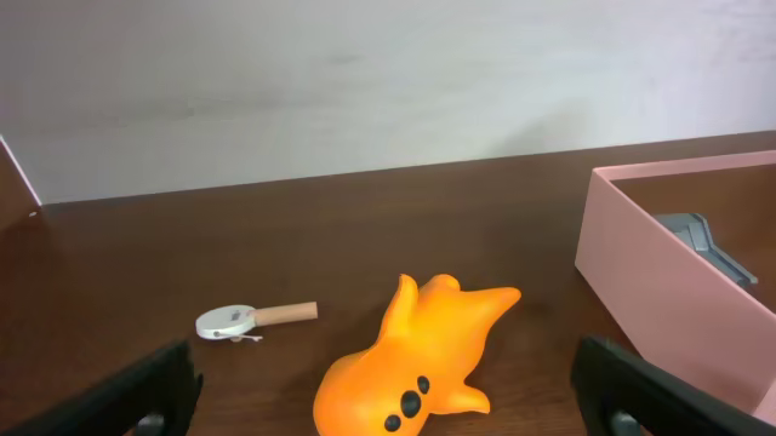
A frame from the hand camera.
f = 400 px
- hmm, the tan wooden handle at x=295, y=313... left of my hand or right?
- Easy: left.
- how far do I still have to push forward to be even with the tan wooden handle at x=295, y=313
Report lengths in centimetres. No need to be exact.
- About 20 centimetres, forward only.
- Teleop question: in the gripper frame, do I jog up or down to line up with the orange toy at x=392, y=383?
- In the gripper's own frame, the vertical direction toward the orange toy at x=392, y=383 is down.
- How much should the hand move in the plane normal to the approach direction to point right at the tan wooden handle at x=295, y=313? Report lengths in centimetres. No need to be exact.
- Shift 8 centimetres to the left and 15 centimetres down.
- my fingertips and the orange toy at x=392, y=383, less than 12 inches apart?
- Yes.
